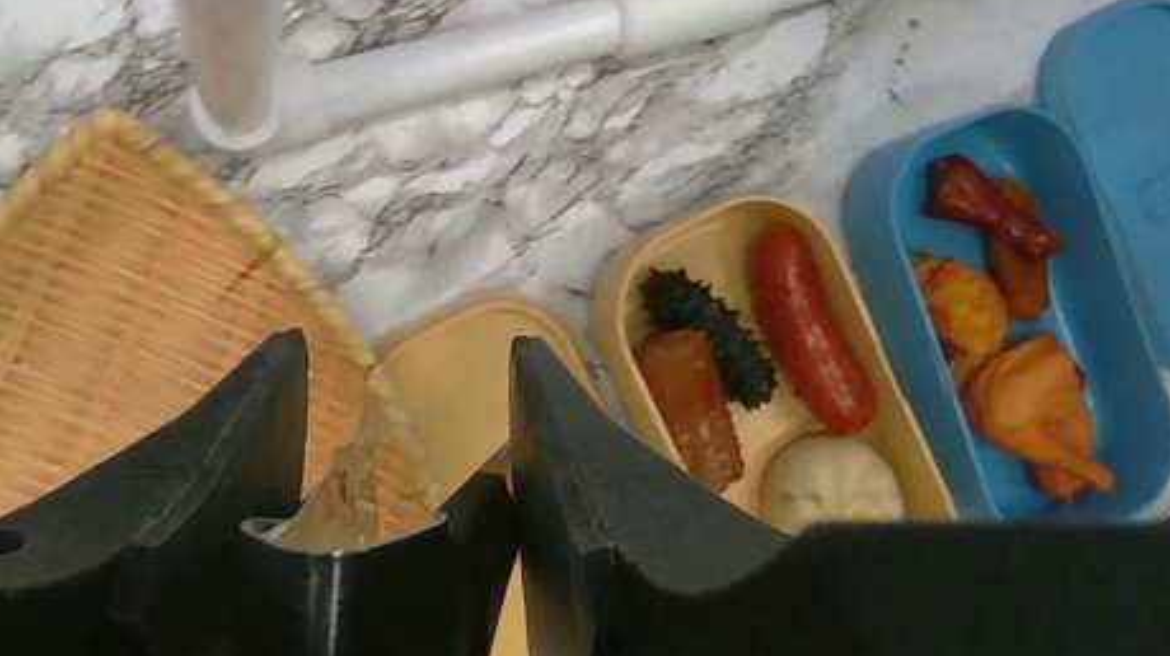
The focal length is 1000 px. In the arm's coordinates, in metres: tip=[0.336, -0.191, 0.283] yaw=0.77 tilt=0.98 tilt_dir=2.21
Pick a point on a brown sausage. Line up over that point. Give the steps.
Brown sausage: pixel (675, 359)
Spot straight below the gripper: (313, 334)
Error right in the image ≈ 0.142 m
Error up in the image ≈ -0.009 m
Image right, in the arm's axes = (cos(yaw), sin(yaw)) = (cos(0.77), sin(0.77)) = (0.718, 0.696)
Image up, in the arm's axes = (-sin(yaw), cos(yaw)) = (-0.696, 0.718)
Move = error right × image right + error up × image up = 0.142 × (0.718, 0.696) + (-0.009) × (-0.696, 0.718) = (0.108, 0.092) m
Target = tip + move = (0.336, -0.191) + (0.108, 0.092) = (0.444, -0.099) m
Length of the move = √(0.108² + 0.092²) = 0.142 m
Lined up before moving (within 0.02 m)? 0.142 ≥ 0.02, so no
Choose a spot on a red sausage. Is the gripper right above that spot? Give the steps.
Red sausage: pixel (805, 334)
Spot straight below the gripper: (313, 334)
Error right in the image ≈ 0.202 m
Error up in the image ≈ 0.000 m
Image right, in the arm's axes = (cos(yaw), sin(yaw)) = (cos(0.77), sin(0.77)) = (0.718, 0.696)
Image up, in the arm's axes = (-sin(yaw), cos(yaw)) = (-0.696, 0.718)
Move = error right × image right + error up × image up = 0.202 × (0.718, 0.696) + 0.000 × (-0.696, 0.718) = (0.145, 0.141) m
Target = tip + move = (0.336, -0.191) + (0.145, 0.141) = (0.481, -0.050) m
Length of the move = √(0.145² + 0.141²) = 0.202 m
Lined up (within 0.02 m)? 0.202 ≥ 0.02, so no
